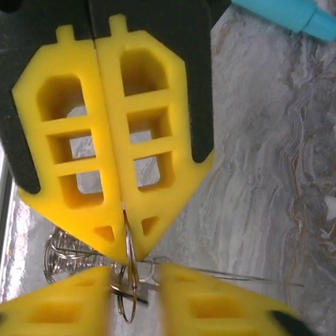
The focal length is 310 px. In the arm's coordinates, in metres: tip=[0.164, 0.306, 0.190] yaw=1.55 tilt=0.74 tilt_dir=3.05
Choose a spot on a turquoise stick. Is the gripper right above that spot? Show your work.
Turquoise stick: at (282, 5)
Going straight down, the gripper lands at: (121, 265)
Offset right in the image ≈ 0.161 m
Offset up in the image ≈ 0.243 m
Image right, in the arm's axes = (cos(yaw), sin(yaw)) = (cos(1.55), sin(1.55)) = (0.021, 1.000)
Image up, in the arm's axes = (-sin(yaw), cos(yaw)) = (-1.000, 0.021)
Move = offset right * image right + offset up * image up = 0.161 * (0.021, 1.000) + 0.243 * (-1.000, 0.021) = (-0.240, 0.166) m
Target = tip + move = (0.164, 0.306) + (-0.240, 0.166) = (-0.076, 0.472) m
Length of the move = sqrt((-0.240)^2 + 0.166^2) = 0.292 m
Lined up (within 0.02 m)? 0.292 >= 0.02, so no
